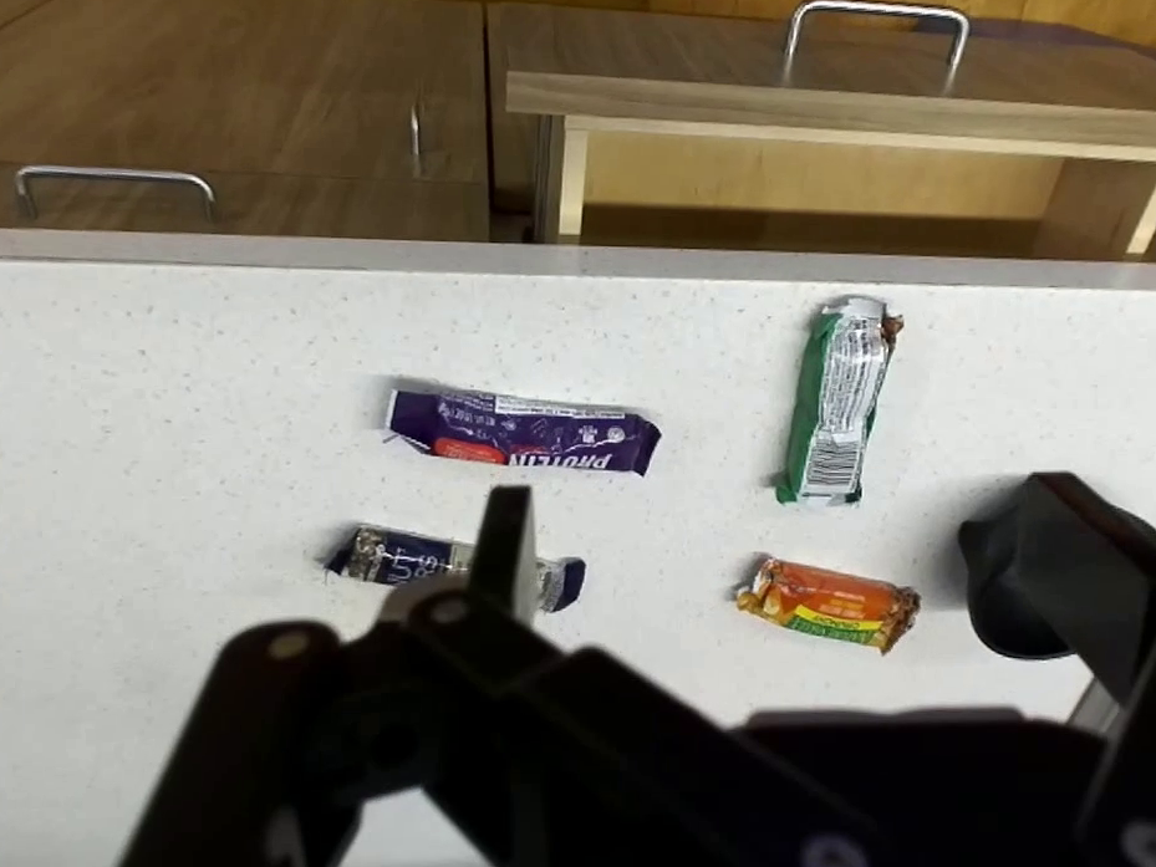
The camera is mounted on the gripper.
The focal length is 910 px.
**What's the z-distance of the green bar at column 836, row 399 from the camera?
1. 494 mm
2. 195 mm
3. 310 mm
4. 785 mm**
1. 494 mm

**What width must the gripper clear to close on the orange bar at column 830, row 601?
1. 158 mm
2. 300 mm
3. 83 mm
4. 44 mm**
4. 44 mm

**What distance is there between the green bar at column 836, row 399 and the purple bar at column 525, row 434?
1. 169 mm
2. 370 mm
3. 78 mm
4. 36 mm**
1. 169 mm

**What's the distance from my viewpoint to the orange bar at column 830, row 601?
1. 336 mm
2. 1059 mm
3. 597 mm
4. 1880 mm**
3. 597 mm

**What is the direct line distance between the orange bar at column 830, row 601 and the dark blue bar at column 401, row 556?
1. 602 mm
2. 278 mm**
2. 278 mm

